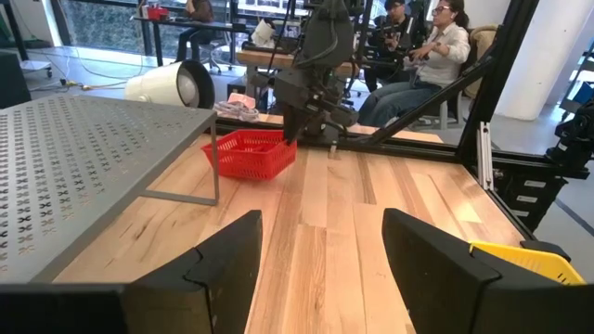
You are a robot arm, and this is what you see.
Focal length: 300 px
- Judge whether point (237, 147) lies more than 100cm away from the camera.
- no
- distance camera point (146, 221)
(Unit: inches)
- Around 17.0in.
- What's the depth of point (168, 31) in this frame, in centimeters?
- Somewhere near 366.3cm.
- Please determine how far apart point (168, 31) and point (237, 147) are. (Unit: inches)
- Straight line: 149.1in.
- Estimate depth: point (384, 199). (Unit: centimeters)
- It's roughly 54.3cm from the lens.
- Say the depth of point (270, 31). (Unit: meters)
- Roughly 2.099m from the viewpoint.
